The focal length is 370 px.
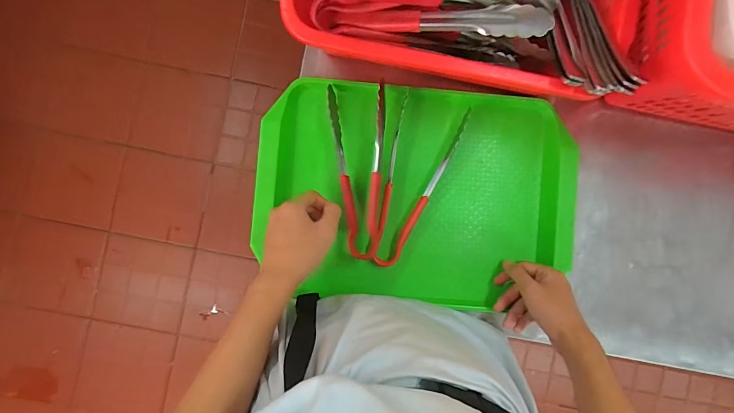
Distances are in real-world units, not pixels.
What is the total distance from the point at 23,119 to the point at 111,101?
273 millimetres

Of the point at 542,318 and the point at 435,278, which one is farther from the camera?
the point at 435,278

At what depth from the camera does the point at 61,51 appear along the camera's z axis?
1.27 meters

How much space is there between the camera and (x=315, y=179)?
52.3 centimetres

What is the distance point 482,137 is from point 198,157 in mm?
1055

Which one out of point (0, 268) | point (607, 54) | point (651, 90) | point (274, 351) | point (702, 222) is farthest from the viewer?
point (0, 268)

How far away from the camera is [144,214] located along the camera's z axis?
124.6 centimetres

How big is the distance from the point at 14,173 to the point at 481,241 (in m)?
1.50

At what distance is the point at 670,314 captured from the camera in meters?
0.53

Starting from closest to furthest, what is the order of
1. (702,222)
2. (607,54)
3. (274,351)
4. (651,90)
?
(274,351), (607,54), (651,90), (702,222)

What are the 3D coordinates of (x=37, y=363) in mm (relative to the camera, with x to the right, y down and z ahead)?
(-1078, 514, 1212)

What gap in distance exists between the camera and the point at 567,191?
0.49 m

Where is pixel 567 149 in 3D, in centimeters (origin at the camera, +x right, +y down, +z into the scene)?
(26.6, -7.5, 49.2)

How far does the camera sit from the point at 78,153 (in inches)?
47.94

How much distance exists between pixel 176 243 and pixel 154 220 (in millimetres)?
124

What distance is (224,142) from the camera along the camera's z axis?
1.27 m

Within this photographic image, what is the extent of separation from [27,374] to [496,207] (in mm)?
1607

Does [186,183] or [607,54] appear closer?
[607,54]

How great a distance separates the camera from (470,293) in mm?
513

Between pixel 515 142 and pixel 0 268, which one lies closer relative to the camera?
pixel 515 142

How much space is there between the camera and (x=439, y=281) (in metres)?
0.51

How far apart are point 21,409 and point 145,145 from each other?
3.225ft

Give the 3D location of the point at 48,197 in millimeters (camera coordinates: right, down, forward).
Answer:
(-1041, -29, 1210)
